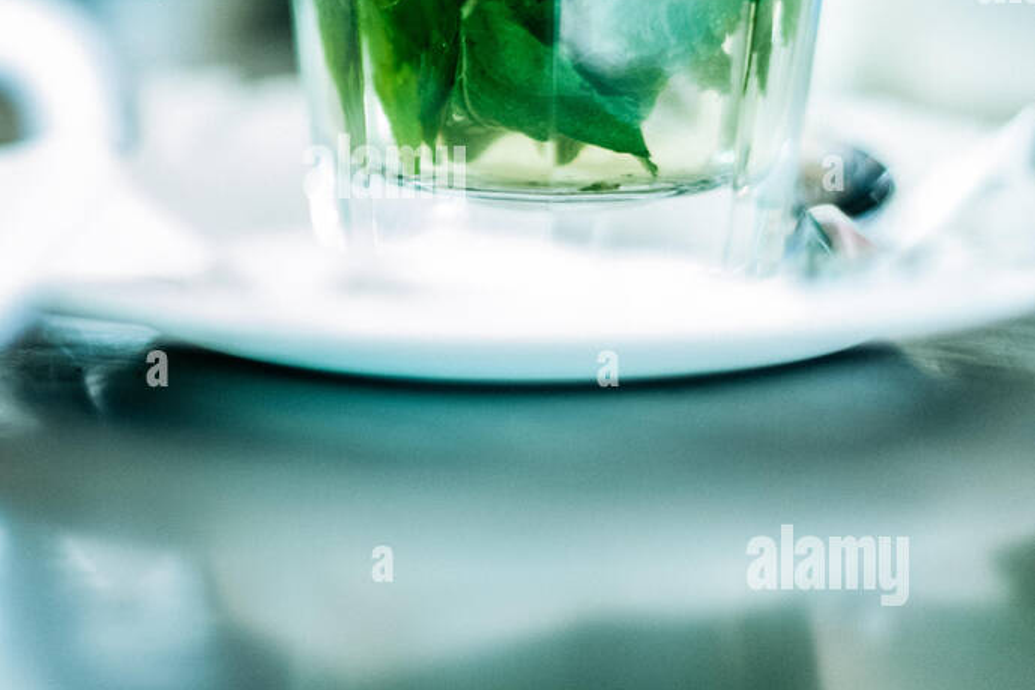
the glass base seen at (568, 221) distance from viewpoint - 0.39m
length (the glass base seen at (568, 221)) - 0.06m
